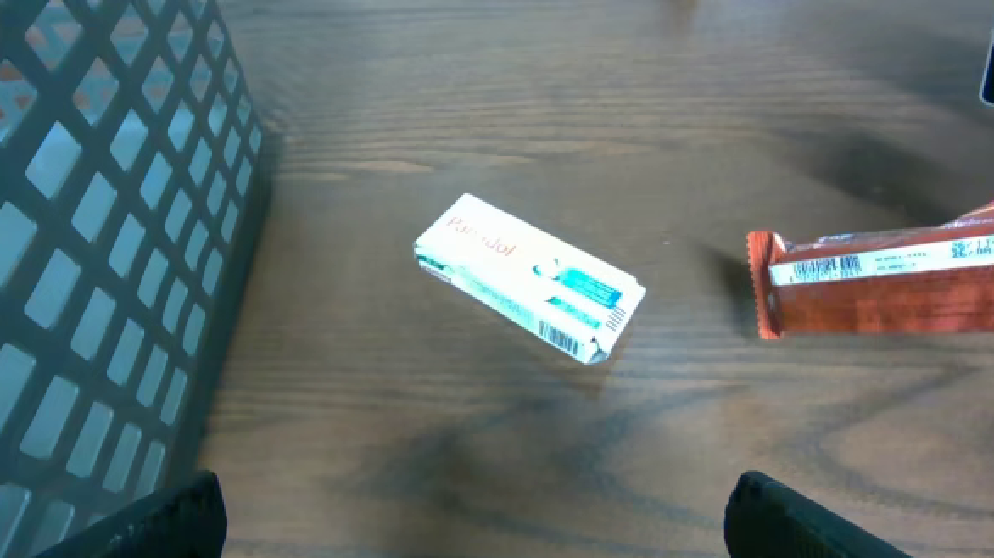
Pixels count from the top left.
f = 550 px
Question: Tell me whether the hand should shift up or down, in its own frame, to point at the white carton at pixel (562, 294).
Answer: down

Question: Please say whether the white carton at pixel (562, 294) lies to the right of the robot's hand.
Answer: Yes.

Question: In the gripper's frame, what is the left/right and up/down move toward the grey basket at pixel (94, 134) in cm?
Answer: left 14, then up 4

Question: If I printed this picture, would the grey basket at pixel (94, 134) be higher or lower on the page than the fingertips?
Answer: Higher.

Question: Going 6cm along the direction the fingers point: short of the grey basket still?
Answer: Yes.

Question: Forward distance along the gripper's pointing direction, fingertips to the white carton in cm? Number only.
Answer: 20

